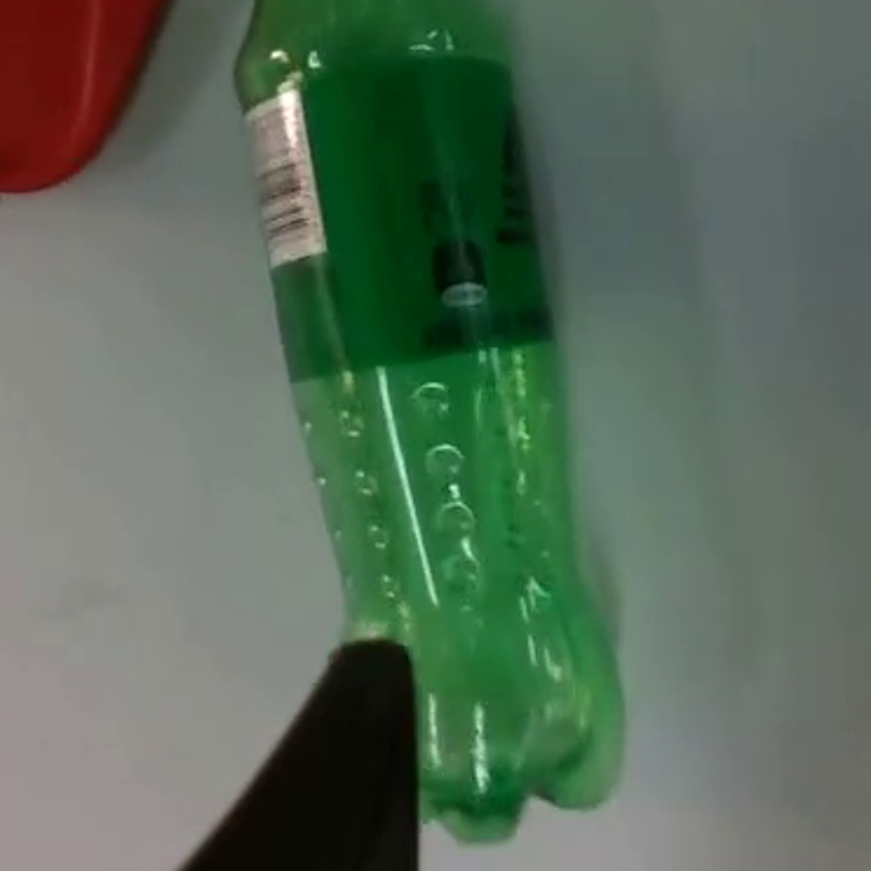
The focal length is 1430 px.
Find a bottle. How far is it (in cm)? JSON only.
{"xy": [372, 73], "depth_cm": 29.7}
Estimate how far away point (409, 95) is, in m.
0.295
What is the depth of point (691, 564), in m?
0.346
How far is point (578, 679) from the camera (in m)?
0.305
